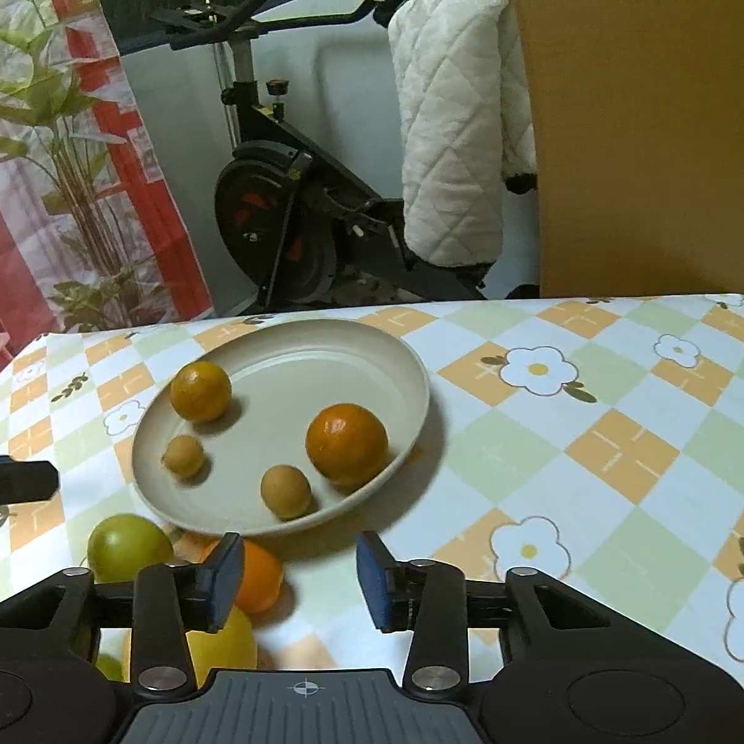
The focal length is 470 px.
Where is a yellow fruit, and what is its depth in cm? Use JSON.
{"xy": [202, 387], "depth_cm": 30.7}
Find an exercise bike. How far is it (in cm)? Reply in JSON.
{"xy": [302, 224], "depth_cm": 112.2}
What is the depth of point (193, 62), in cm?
111.3
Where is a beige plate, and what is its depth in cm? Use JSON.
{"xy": [288, 371], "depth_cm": 34.4}
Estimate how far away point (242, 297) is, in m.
1.520
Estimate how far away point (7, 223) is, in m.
0.749
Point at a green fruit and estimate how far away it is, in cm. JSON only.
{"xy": [126, 542], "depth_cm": 21.8}
